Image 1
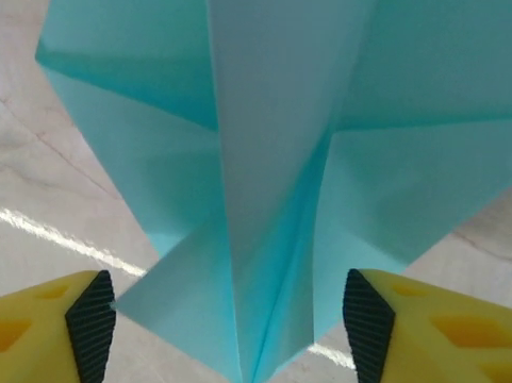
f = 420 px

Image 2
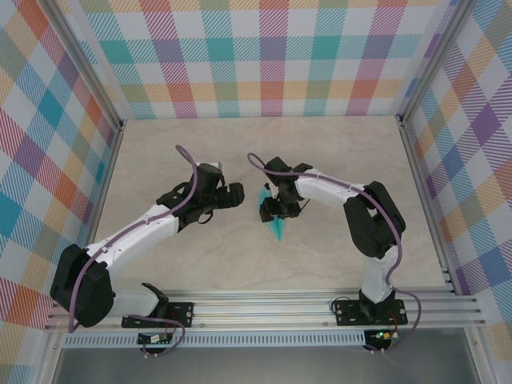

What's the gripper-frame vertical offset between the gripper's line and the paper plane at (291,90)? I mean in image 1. Up by 4.1cm
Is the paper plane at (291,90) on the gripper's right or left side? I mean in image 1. Right
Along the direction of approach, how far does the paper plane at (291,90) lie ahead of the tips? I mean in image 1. 1.7cm
